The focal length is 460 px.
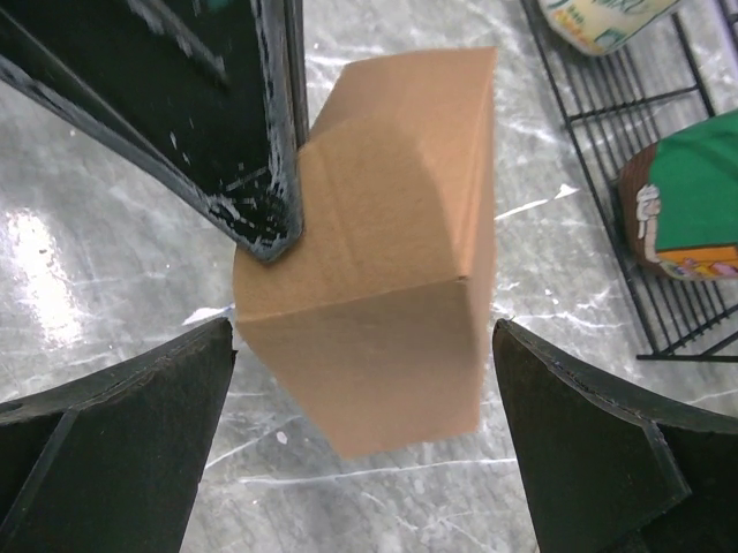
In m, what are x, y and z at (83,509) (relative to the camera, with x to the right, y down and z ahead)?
(-0.050, 0.040, 0.076)

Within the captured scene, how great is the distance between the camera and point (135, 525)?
91 mm

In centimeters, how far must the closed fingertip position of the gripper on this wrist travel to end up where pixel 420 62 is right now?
9.5

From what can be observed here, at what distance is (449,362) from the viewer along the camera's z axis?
139 millimetres

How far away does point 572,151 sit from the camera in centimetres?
39.1

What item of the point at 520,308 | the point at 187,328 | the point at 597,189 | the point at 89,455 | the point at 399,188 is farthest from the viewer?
the point at 597,189

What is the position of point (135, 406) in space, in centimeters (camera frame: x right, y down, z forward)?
(-4.9, 2.7, 9.1)

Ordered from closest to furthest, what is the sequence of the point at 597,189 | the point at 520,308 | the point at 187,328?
the point at 187,328, the point at 520,308, the point at 597,189

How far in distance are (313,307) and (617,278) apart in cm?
35.5

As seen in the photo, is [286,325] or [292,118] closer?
[292,118]

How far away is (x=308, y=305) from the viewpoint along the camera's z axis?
0.11 metres

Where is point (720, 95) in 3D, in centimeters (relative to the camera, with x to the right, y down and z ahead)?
(36.0, -18.8, 47.2)

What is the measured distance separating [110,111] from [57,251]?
8.14 inches

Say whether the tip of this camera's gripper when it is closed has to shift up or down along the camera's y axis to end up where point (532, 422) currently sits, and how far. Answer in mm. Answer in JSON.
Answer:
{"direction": "down", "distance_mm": 18}

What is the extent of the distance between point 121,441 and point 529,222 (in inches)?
13.12

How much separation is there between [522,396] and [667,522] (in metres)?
0.06

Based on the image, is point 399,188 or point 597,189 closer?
point 399,188

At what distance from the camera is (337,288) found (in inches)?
4.30

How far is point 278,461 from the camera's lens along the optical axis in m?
0.27

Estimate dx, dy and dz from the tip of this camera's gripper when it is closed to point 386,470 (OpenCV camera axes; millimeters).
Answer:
(11, 109, 144)

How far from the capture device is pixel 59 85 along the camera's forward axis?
79 mm

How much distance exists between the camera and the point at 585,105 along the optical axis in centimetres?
40.2

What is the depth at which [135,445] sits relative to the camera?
0.09m

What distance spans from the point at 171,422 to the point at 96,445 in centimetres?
2.8

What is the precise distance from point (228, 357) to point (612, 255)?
1.161 feet

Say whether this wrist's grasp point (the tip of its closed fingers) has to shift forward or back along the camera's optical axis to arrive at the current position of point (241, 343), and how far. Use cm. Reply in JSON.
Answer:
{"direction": "forward", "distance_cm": 12.5}

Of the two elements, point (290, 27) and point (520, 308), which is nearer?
point (290, 27)
